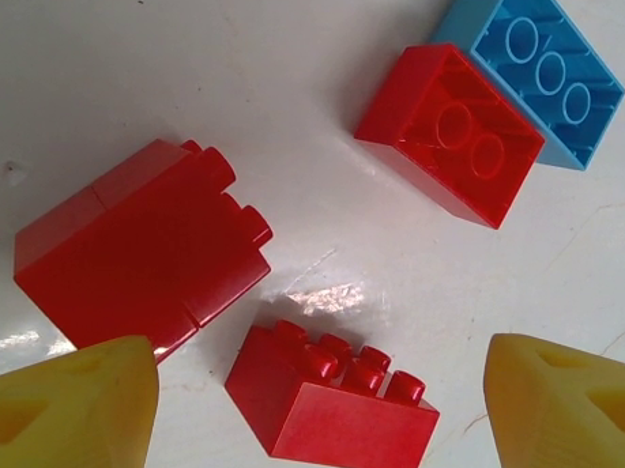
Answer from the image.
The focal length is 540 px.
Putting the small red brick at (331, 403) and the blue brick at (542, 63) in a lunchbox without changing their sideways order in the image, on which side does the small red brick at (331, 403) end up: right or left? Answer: left
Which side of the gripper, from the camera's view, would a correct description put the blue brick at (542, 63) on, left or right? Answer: right
